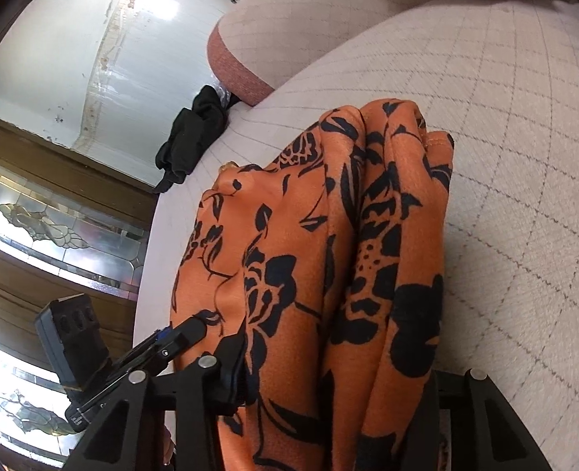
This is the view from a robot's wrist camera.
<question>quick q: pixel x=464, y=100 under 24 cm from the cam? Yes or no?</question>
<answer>yes</answer>
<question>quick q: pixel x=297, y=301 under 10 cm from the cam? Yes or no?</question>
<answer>yes</answer>
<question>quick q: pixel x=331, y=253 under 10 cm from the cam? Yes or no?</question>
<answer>yes</answer>
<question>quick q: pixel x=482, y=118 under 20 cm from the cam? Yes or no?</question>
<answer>yes</answer>
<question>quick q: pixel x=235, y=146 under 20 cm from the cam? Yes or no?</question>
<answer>no</answer>
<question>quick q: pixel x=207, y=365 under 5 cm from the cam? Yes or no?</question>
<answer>no</answer>
